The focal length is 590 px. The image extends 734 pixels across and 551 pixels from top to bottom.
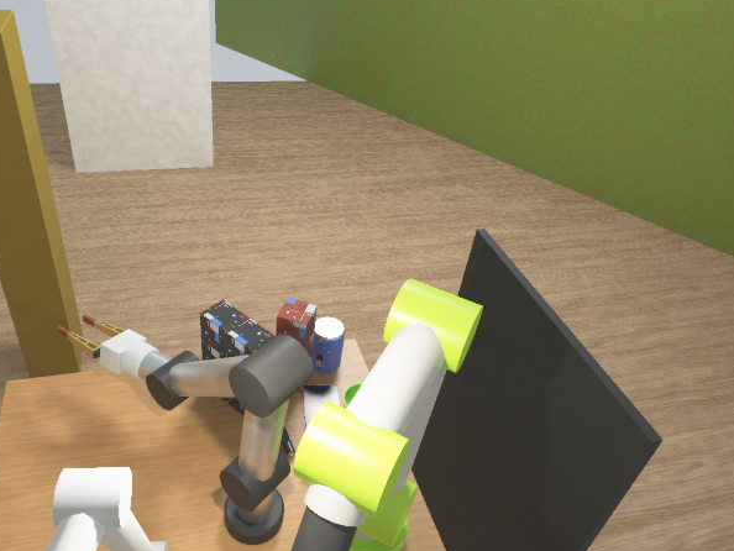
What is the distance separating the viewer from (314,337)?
1280mm

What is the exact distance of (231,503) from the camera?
1.013 metres

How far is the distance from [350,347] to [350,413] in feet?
2.114

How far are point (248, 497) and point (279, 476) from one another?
6.1 centimetres

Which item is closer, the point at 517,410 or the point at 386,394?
the point at 386,394

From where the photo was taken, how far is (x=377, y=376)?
2.627ft

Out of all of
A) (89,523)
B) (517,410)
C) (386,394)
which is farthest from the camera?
(517,410)

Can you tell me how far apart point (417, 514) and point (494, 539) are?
419 mm

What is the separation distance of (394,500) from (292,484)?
0.240 meters

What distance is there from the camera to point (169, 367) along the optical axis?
1.062 m

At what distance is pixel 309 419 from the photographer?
121.3 centimetres

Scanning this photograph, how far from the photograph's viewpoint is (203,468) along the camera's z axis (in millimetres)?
1095

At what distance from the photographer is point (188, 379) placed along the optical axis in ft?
3.159

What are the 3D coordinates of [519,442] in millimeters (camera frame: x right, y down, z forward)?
(317, 351, 1271)

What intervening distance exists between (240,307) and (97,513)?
7.669 ft

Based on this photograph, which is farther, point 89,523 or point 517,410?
point 517,410

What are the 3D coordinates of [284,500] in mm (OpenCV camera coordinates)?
(-150, 412, 1070)

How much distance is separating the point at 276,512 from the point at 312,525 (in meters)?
0.312

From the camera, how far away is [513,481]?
1.308 m

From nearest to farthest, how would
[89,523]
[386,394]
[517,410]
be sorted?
[89,523] → [386,394] → [517,410]

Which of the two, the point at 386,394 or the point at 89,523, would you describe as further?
the point at 386,394

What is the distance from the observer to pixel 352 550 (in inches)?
38.71

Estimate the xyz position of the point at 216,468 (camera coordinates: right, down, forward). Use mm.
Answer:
(-284, 367, 1100)
